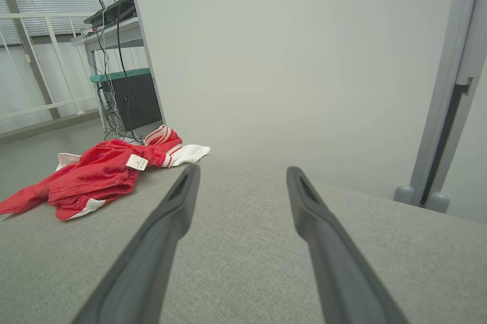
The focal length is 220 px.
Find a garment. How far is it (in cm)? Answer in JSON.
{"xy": [94, 173], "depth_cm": 33.9}
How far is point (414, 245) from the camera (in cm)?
23.1
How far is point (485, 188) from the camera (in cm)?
43.2
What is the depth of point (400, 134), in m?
0.492
